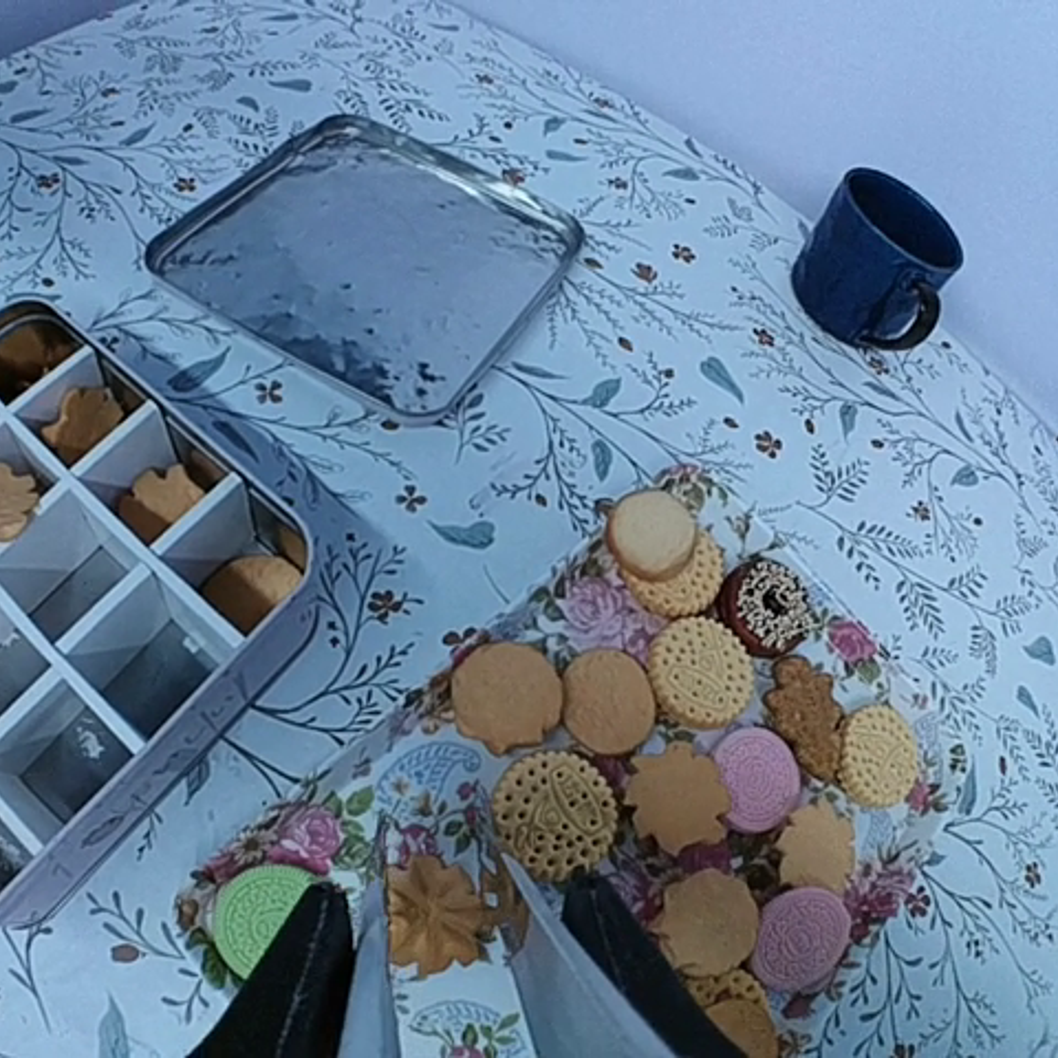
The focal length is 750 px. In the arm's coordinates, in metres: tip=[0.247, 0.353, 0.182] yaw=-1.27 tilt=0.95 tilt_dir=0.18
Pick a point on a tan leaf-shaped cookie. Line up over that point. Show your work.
Tan leaf-shaped cookie: pixel (677, 794)
Where the gripper would land: (379, 904)
Offset right in the picture ≈ 0.109 m
Offset up in the picture ≈ 0.035 m
Picture right, in the arm's axes = (cos(yaw), sin(yaw)) = (cos(-1.27), sin(-1.27)) = (0.296, -0.955)
Picture up, in the arm's axes = (-sin(yaw), cos(yaw)) = (0.955, 0.296)
Move = offset right × picture right + offset up × picture up = 0.109 × (0.296, -0.955) + 0.035 × (0.955, 0.296) = (0.066, -0.094) m
Target = tip + move = (0.247, 0.353) + (0.066, -0.094) = (0.313, 0.259) m
Distance to move = √(0.066² + (-0.094)²) = 0.115 m
Already lined up (within 0.02 m)? 0.115 ≥ 0.02, so no
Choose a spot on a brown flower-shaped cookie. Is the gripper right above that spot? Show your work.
Brown flower-shaped cookie: pixel (805, 710)
Where the gripper would land: (379, 904)
Offset right in the picture ≈ 0.177 m
Offset up in the picture ≈ 0.067 m
Picture right, in the arm's axes = (cos(yaw), sin(yaw)) = (cos(-1.27), sin(-1.27)) = (0.296, -0.955)
Picture up, in the arm's axes = (-sin(yaw), cos(yaw)) = (0.955, 0.296)
Move = offset right × picture right + offset up × picture up = 0.177 × (0.296, -0.955) + 0.067 × (0.955, 0.296) = (0.116, -0.149) m
Target = tip + move = (0.247, 0.353) + (0.116, -0.149) = (0.363, 0.204) m
Distance to move = √(0.116² + (-0.149)²) = 0.189 m
Lined up (within 0.02 m)? 0.189 ≥ 0.02, so no
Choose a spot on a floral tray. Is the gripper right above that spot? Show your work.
Floral tray: pixel (413, 772)
Where the gripper would land: (379, 904)
Offset right in the picture ≈ 0.012 m
Offset up in the picture ≈ 0.050 m
Picture right, in the arm's axes = (cos(yaw), sin(yaw)) = (cos(-1.27), sin(-1.27)) = (0.296, -0.955)
Picture up, in the arm's axes = (-sin(yaw), cos(yaw)) = (0.955, 0.296)
Move = offset right × picture right + offset up × picture up = 0.012 × (0.296, -0.955) + 0.050 × (0.955, 0.296) = (0.051, 0.003) m
Target = tip + move = (0.247, 0.353) + (0.051, 0.003) = (0.298, 0.356) m
Distance to move = √(0.051² + 0.003²) = 0.051 m
Lined up (within 0.02 m)? 0.051 ≥ 0.02, so no
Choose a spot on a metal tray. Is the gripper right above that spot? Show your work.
Metal tray: pixel (364, 252)
Where the gripper would land: (379, 904)
Offset right in the picture ≈ -0.014 m
Offset up in the picture ≈ 0.311 m
Picture right, in the arm's axes = (cos(yaw), sin(yaw)) = (cos(-1.27), sin(-1.27)) = (0.296, -0.955)
Picture up, in the arm's axes = (-sin(yaw), cos(yaw)) = (0.955, 0.296)
Move = offset right × picture right + offset up × picture up = -0.014 × (0.296, -0.955) + 0.311 × (0.955, 0.296) = (0.293, 0.105) m
Target = tip + move = (0.247, 0.353) + (0.293, 0.105) = (0.540, 0.458) m
Distance to move = √(0.293² + 0.105²) = 0.311 m
Lined up (within 0.02 m)? 0.311 ≥ 0.02, so no
